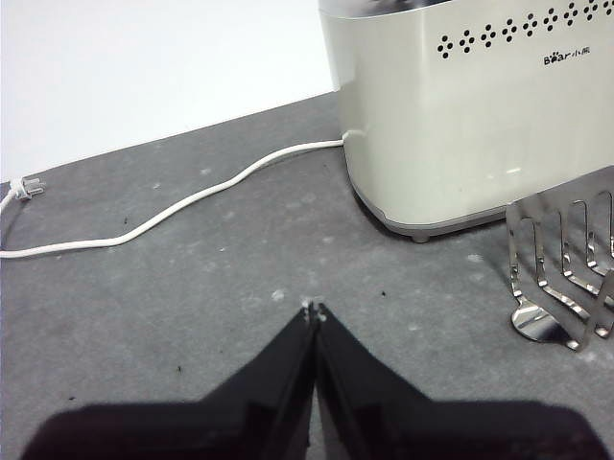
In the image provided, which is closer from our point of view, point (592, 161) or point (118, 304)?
point (592, 161)

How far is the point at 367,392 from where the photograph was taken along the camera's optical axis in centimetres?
8.2

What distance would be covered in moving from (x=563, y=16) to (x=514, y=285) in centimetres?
16.5

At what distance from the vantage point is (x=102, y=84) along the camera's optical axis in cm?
67.6

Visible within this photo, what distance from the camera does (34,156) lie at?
2.307 ft

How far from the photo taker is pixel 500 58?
0.263 m

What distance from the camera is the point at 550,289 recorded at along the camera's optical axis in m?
0.277

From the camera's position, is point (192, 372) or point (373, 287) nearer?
point (192, 372)

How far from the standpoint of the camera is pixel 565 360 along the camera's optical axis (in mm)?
233

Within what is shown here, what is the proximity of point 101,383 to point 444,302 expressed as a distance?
23.4 centimetres

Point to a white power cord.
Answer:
(174, 205)

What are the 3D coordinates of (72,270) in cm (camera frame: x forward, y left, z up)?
(42.7, 23.5, -3.9)

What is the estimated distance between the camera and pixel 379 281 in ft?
1.040

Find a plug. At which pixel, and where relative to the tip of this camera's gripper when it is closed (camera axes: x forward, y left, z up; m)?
(28, 188), offset (0.505, 0.416, 0.089)

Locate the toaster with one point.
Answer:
[470, 106]

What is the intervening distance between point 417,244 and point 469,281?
0.057m

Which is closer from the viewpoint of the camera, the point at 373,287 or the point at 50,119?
the point at 373,287

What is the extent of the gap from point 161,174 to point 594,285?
0.507 m

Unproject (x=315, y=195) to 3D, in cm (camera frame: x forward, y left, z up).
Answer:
(44.9, -0.1, 3.6)

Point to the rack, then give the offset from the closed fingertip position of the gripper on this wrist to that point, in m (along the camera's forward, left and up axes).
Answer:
[566,273], offset (0.153, -0.164, -0.001)

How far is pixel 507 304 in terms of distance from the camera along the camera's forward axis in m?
0.274
